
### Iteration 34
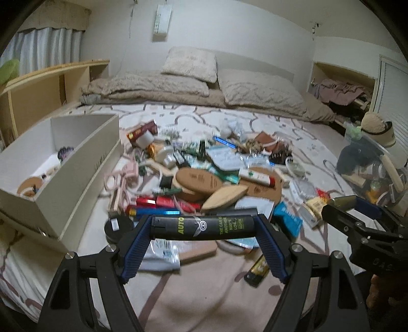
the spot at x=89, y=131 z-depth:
33.3 centimetres
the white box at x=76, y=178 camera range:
17.8 centimetres
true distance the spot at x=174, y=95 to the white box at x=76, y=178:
79.7 centimetres

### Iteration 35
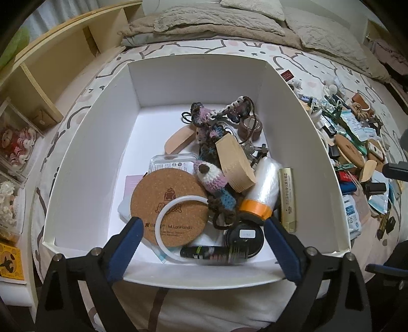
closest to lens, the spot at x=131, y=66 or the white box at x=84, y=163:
the white box at x=84, y=163
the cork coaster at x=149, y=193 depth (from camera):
18.2 centimetres

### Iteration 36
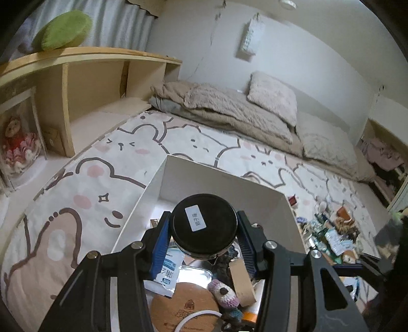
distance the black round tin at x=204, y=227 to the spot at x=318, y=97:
149.3 centimetres
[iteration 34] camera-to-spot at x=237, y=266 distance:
18.9 centimetres

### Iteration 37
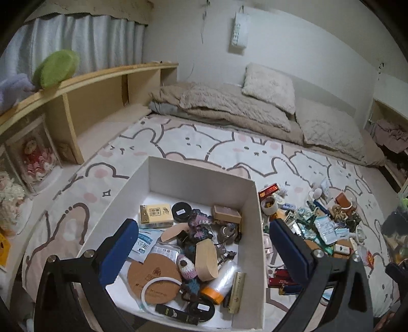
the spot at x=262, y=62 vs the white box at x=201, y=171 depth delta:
55.3 centimetres
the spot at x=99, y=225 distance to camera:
19.8 centimetres
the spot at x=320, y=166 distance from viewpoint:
65.5 centimetres
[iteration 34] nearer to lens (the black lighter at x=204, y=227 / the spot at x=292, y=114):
the black lighter at x=204, y=227
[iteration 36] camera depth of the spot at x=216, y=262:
22.8 centimetres
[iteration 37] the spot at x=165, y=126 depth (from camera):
73.3 centimetres
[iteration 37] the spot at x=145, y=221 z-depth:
31.2 centimetres
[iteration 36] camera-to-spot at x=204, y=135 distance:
68.2 centimetres
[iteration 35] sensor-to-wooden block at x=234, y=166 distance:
17.2 centimetres
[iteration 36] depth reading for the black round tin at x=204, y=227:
10.4 centimetres
